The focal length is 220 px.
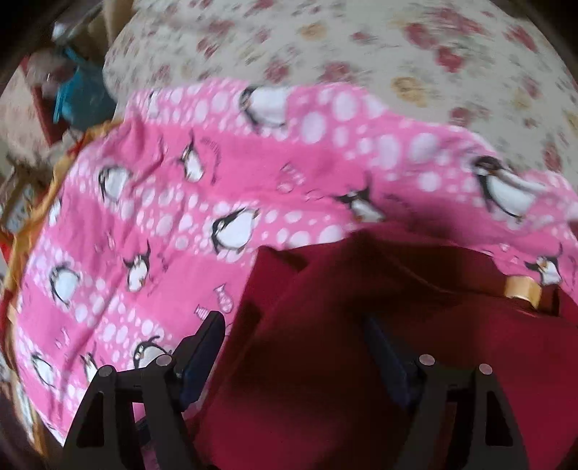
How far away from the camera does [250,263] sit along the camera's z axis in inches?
6.85

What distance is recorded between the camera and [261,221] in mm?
191

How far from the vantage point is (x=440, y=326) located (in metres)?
0.107

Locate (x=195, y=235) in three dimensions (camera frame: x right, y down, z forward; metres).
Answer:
(-0.095, -0.021, 0.207)

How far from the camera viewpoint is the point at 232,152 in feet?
0.623

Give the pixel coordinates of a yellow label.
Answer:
(524, 289)

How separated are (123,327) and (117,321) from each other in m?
0.014

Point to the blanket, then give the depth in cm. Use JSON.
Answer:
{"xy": [181, 203], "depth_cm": 21.4}

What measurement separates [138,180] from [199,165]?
8.1 centimetres

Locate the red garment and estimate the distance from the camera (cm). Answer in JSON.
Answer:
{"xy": [361, 362], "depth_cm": 9.9}

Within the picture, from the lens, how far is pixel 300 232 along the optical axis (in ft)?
0.580

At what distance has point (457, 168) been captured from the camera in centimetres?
10.4

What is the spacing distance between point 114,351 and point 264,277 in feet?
0.596

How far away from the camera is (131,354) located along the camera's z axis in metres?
0.150

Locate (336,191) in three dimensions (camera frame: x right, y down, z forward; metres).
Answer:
(0.038, -0.053, 0.174)

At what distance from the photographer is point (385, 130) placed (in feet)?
0.379

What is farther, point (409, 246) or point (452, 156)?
point (409, 246)

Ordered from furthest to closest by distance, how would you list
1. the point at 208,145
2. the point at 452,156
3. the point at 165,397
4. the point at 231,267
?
the point at 208,145 → the point at 231,267 → the point at 452,156 → the point at 165,397

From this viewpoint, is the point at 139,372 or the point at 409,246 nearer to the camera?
the point at 139,372

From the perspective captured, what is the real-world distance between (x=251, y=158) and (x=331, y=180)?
74mm
